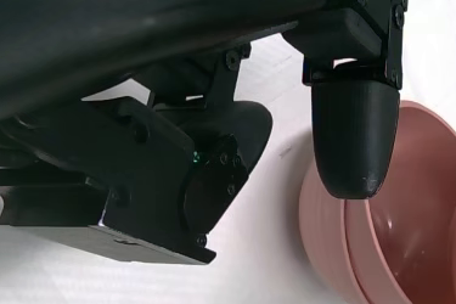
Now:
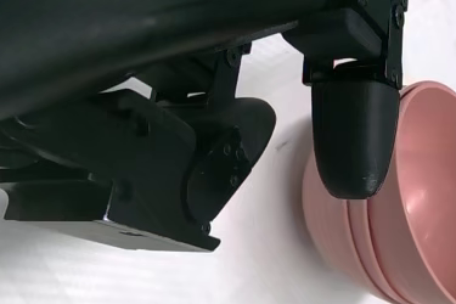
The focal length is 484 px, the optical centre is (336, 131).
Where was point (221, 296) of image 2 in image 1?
out of view
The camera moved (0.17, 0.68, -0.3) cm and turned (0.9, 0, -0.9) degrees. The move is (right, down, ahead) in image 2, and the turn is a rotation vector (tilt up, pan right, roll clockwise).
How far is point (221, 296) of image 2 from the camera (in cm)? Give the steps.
Same point in image 1: out of view, so can't triangulate
Depth ≈ 23.8 cm
